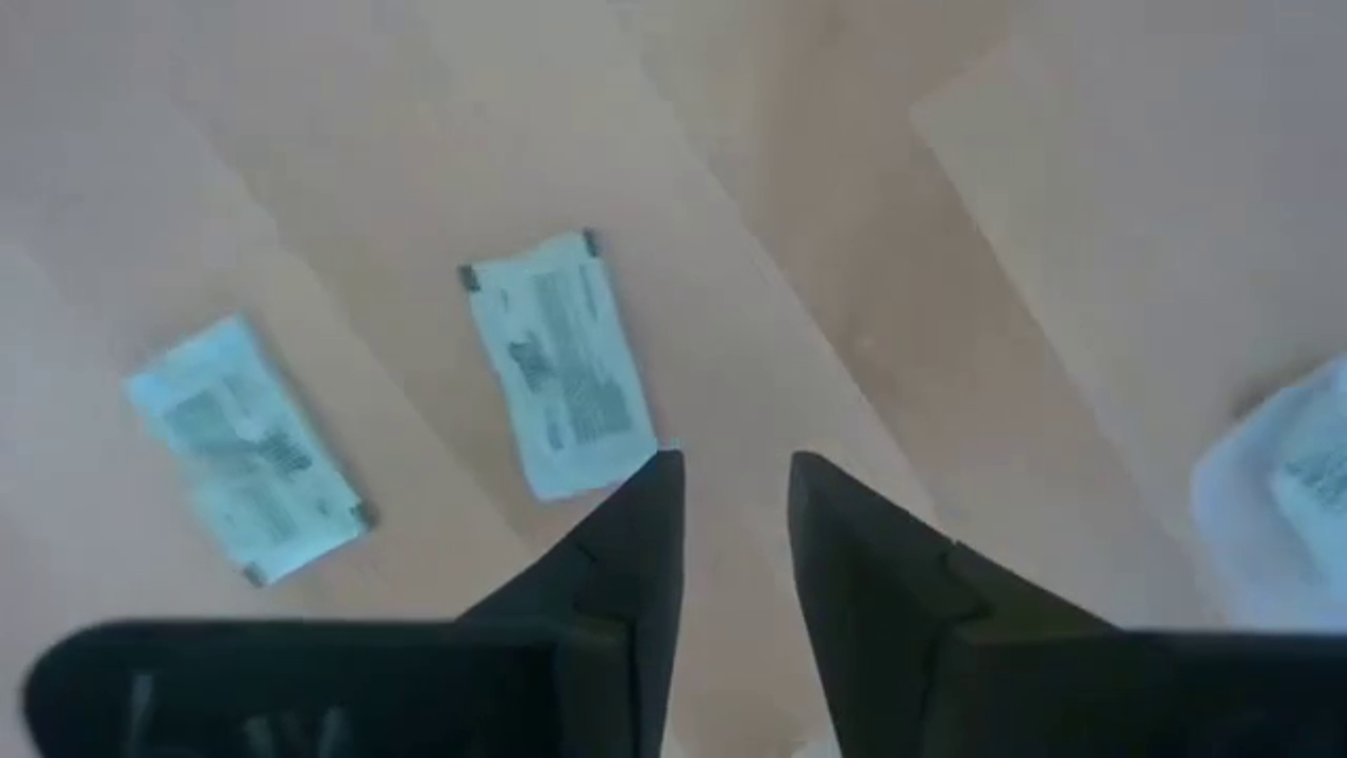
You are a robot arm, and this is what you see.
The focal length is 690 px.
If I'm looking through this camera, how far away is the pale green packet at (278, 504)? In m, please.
0.168 metres
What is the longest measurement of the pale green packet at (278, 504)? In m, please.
0.060 metres
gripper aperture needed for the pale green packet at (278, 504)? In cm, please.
3.3 centimetres
